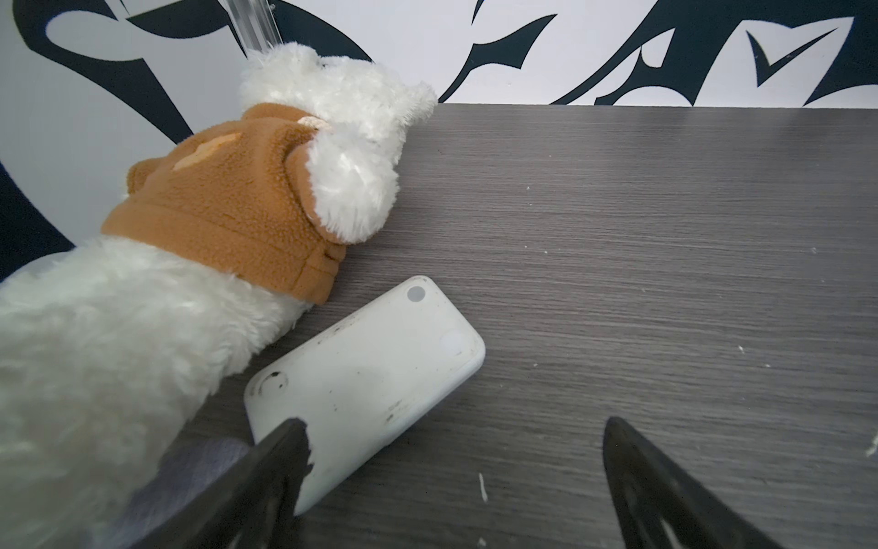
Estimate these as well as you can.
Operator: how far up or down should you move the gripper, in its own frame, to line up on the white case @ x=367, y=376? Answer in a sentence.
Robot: The TCP, moving up or down in the gripper's frame to center on the white case @ x=367, y=376, needs to go 2.5 cm down.
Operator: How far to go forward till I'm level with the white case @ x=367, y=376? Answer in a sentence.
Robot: The white case @ x=367, y=376 lies ahead of the gripper tips, along the gripper axis, by 4.7 cm.
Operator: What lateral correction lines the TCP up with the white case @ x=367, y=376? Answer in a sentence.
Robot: The TCP must translate sideways to align with the white case @ x=367, y=376, by 3.9 cm left.
